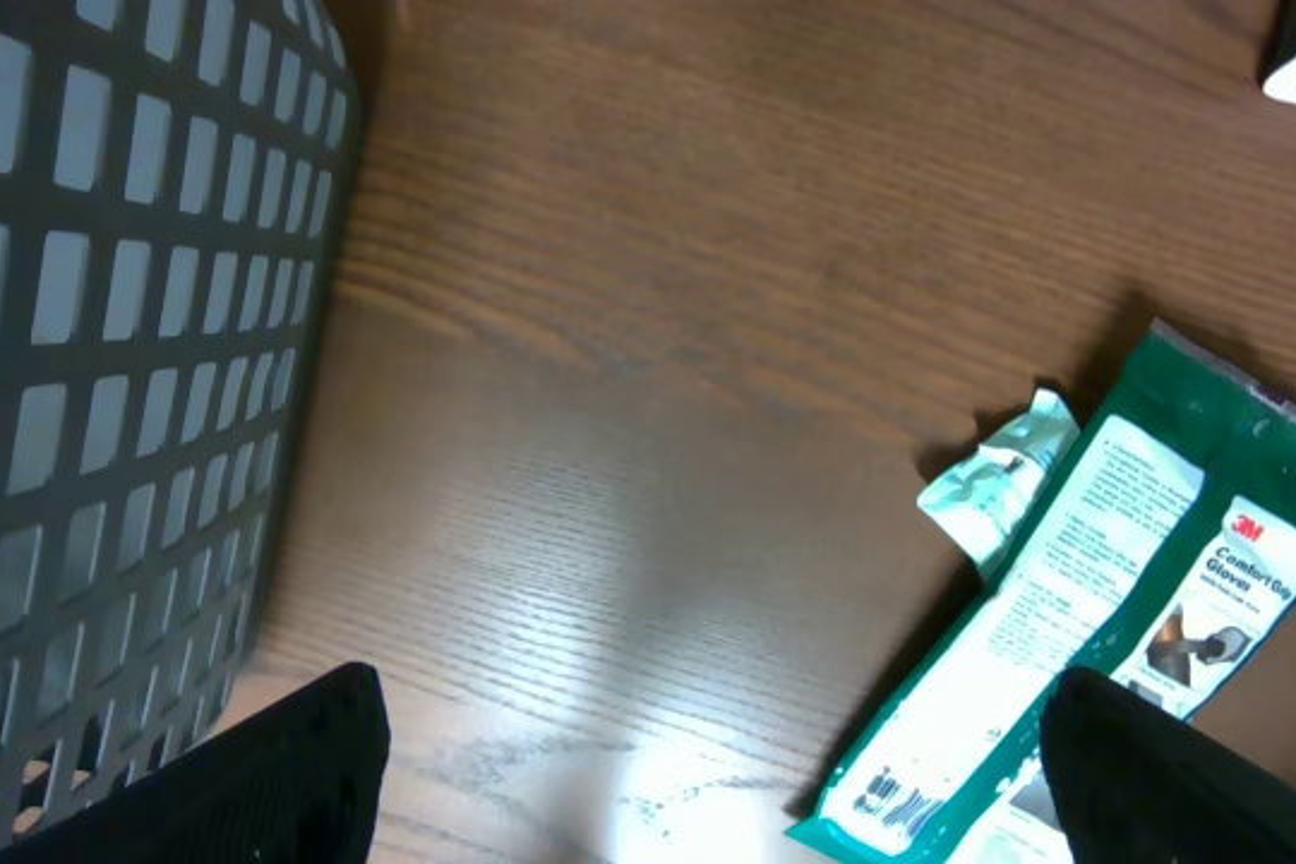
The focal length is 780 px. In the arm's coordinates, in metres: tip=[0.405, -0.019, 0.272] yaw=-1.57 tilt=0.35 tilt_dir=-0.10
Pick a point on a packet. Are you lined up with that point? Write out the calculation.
Packet: at (978, 500)
Where the gripper would land: (684, 438)
Gap right in the picture ≈ 0.135 m
Gap up in the picture ≈ -0.025 m
Picture right, in the arm's axes = (cos(yaw), sin(yaw)) = (cos(-1.57), sin(-1.57)) = (0.001, -1.000)
Picture up, in the arm's axes = (-sin(yaw), cos(yaw)) = (1.000, 0.001)
Move = gap right × picture right + gap up × picture up = 0.135 × (0.001, -1.000) + (-0.025) × (1.000, 0.001) = (-0.025, -0.135) m
Target = tip + move = (0.405, -0.019) + (-0.025, -0.135) = (0.380, -0.154) m
Length of the move = √((-0.025)² + (-0.135)²) = 0.137 m
Lined up (within 0.02 m)? 0.137 ≥ 0.02, so no
